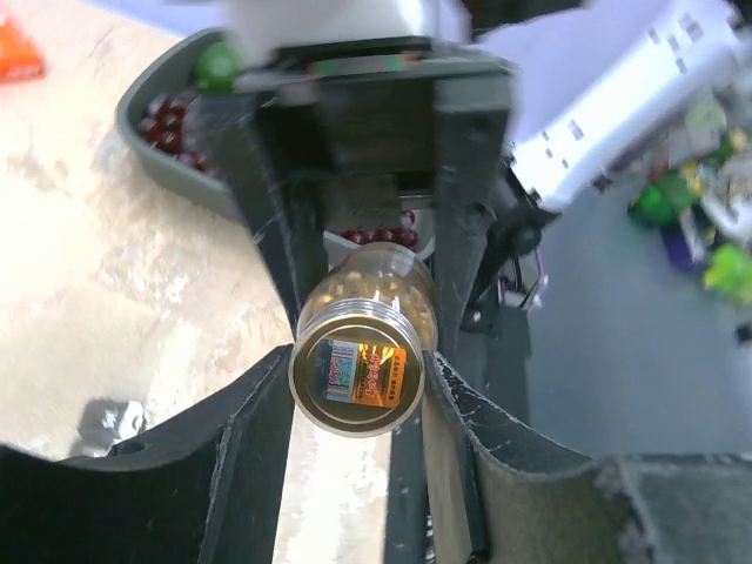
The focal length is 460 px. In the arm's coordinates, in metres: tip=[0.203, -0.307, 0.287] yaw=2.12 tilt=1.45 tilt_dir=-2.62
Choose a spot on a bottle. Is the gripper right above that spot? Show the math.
Bottle: at (367, 326)
Where the gripper would land: (358, 361)
Gap right in the image ≈ -0.003 m
Gap up in the image ≈ 0.001 m
Image right, in the arm's axes = (cos(yaw), sin(yaw)) = (cos(2.12), sin(2.12)) = (-0.522, 0.853)
Image up, in the arm's axes = (-sin(yaw), cos(yaw)) = (-0.853, -0.522)
Move = gap right * image right + gap up * image up = -0.003 * (-0.522, 0.853) + 0.001 * (-0.853, -0.522) = (0.001, -0.003) m
New position = tip + move = (0.203, -0.307) + (0.001, -0.003) = (0.204, -0.310) m
Distance to move = sqrt(0.001^2 + (-0.003)^2) = 0.003 m
Lined up (within 0.02 m)? 0.003 < 0.02, so yes
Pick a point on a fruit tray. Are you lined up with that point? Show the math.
Fruit tray: at (153, 106)
Where the gripper would land: (358, 361)
Gap right in the image ≈ -0.174 m
Gap up in the image ≈ 0.354 m
Image right, in the arm's axes = (cos(yaw), sin(yaw)) = (cos(2.12), sin(2.12)) = (-0.522, 0.853)
Image up, in the arm's axes = (-sin(yaw), cos(yaw)) = (-0.853, -0.522)
Move = gap right * image right + gap up * image up = -0.174 * (-0.522, 0.853) + 0.354 * (-0.853, -0.522) = (-0.211, -0.333) m
New position = tip + move = (0.203, -0.307) + (-0.211, -0.333) = (-0.008, -0.640) m
Distance to move = sqrt((-0.211)^2 + (-0.333)^2) = 0.394 m
Lined up (within 0.02 m)? 0.394 >= 0.02, so no
